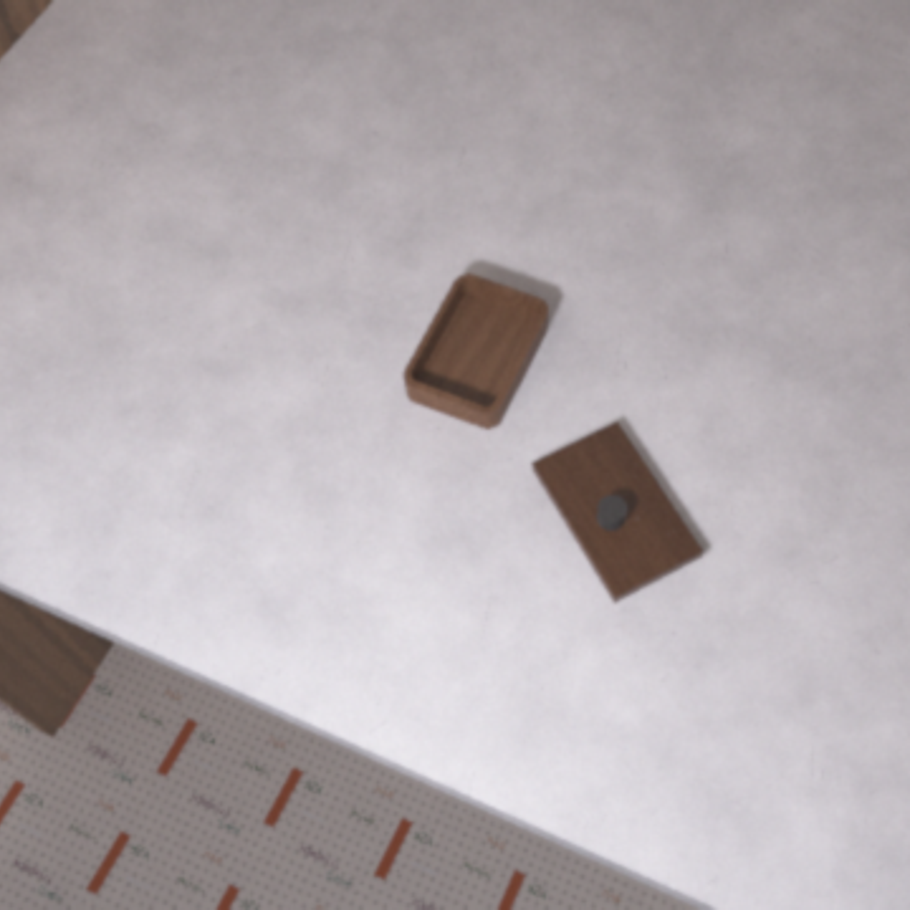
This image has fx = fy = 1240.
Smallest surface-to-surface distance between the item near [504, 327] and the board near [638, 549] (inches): 1.8 in
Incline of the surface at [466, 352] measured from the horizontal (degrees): 0°
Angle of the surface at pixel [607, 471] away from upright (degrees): 90°
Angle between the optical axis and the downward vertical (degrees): 28°
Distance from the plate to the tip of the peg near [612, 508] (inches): 0.6 in
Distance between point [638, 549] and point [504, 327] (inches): 8.7 in
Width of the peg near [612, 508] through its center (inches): 0.8 in
